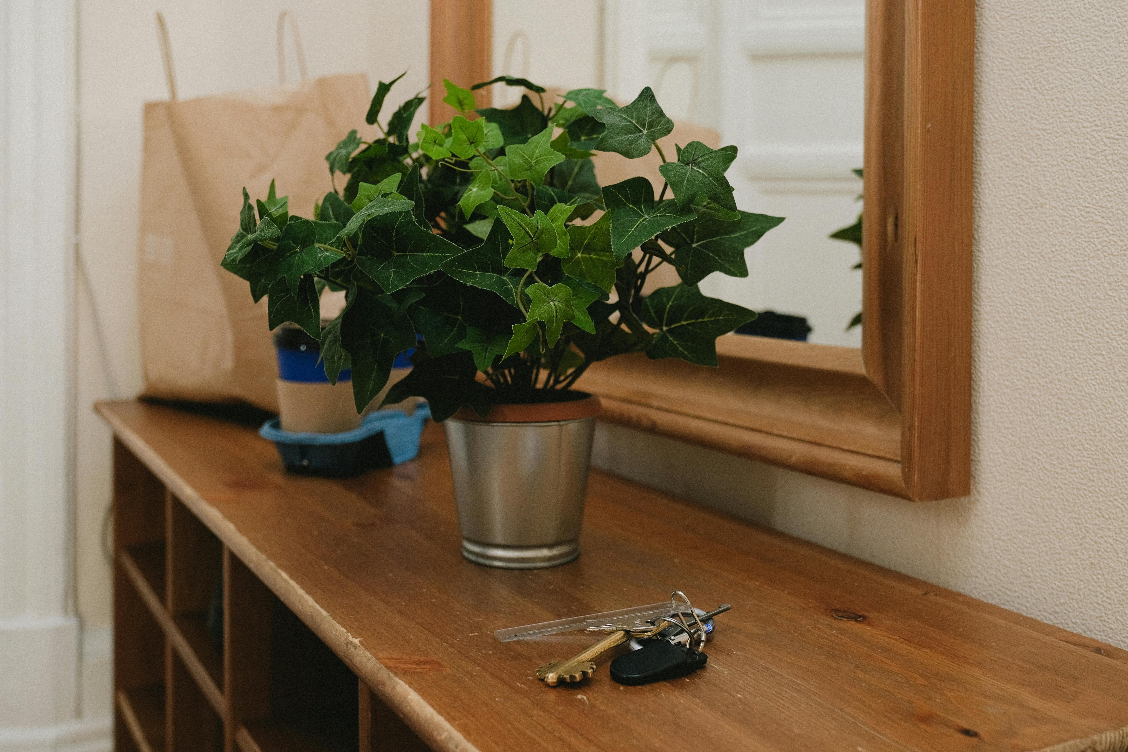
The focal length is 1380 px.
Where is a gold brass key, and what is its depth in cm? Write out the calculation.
Location: (589, 657)
Endpoints: (540, 680), (664, 624)
Apparent size = sqrt((664 - 540)^2 + (680 - 624)^2) = 136 px
Real size: about 8.2 cm
Depth = focal length * real size / apparent size = 1380 * 8.2 / 136 = 83.2 cm
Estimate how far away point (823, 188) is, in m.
1.080
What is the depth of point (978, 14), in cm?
96.1
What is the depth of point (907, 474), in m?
0.970
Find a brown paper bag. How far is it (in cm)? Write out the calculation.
Location: (205, 219)
Endpoints: (171, 398), (303, 67)
Apparent size = sqrt((303 - 171)^2 + (398 - 67)^2) = 356 px
Real size: about 41.4 cm
Depth = focal length * real size / apparent size = 1380 * 41.4 / 356 = 160.5 cm
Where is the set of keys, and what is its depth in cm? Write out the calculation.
Location: (644, 632)
Endpoints: (500, 638), (730, 607)
Apparent size = sqrt((730 - 500)^2 + (638 - 607)^2) = 232 px
Real size: about 14.4 cm
Depth = focal length * real size / apparent size = 1380 * 14.4 / 232 = 85.7 cm
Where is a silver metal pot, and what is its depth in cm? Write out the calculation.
Location: (520, 489)
Endpoints: (520, 423), (521, 568)
Apparent size = sqrt((521 - 520)^2 + (568 - 423)^2) = 145 px
Real size: about 10.7 cm
Depth = focal length * real size / apparent size = 1380 * 10.7 / 145 = 101.8 cm
